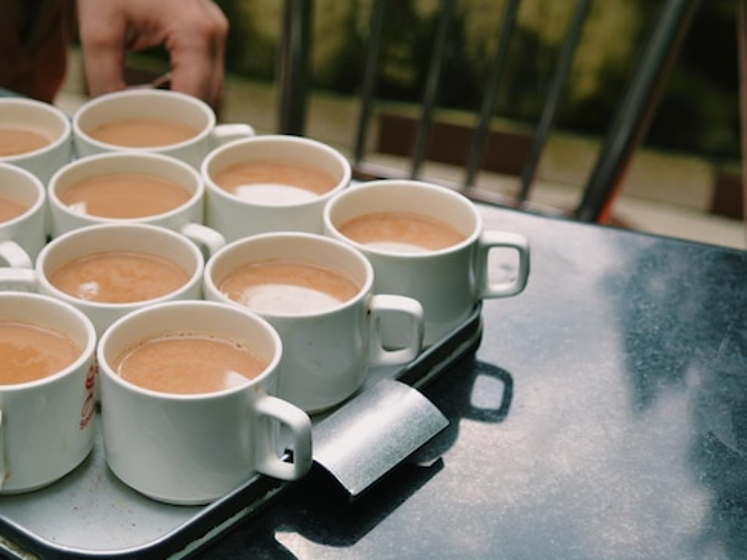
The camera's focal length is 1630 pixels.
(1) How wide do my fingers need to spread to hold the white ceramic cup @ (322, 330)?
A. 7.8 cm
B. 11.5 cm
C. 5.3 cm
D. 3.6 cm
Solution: A
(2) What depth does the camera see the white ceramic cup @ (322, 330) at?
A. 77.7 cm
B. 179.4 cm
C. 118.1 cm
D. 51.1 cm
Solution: A
